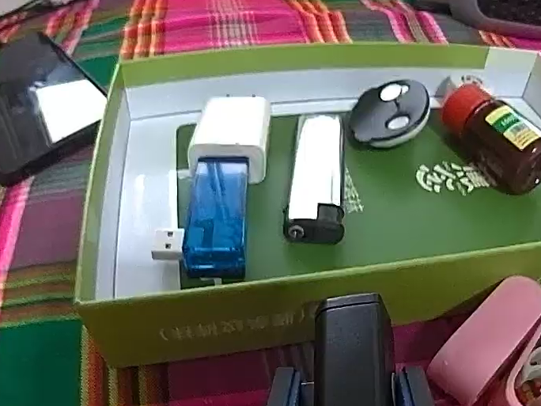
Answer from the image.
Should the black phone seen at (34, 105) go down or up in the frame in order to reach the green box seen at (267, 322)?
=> Down
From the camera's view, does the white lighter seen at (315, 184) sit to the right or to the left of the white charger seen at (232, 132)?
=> Right
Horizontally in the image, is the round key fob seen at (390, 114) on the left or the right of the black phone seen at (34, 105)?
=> Right
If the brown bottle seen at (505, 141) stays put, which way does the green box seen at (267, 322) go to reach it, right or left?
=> Right
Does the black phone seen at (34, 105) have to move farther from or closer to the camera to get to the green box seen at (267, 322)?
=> Closer
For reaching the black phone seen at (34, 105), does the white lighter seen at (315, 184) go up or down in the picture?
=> Up
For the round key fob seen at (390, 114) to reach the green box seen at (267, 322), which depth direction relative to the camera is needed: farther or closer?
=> Closer
